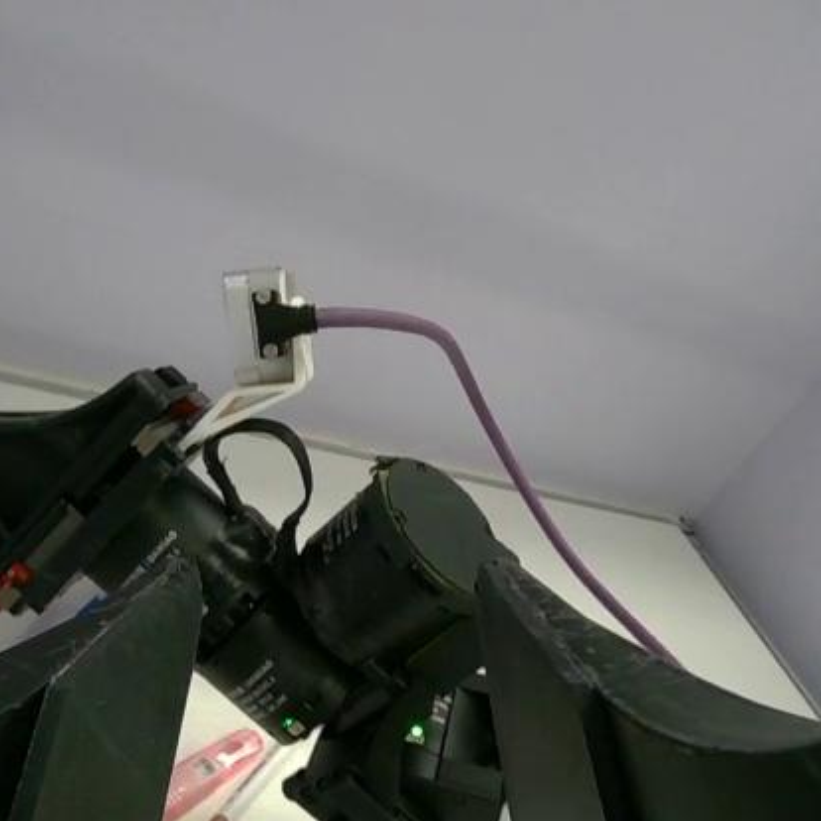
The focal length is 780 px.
Would moving right or moving left take the gripper toward the pink marker near 205,772?
left
Would the fingertips undershoot the level of the pink marker near 205,772 were the gripper moved 190 mm forward along its axis? Return a boolean.
false
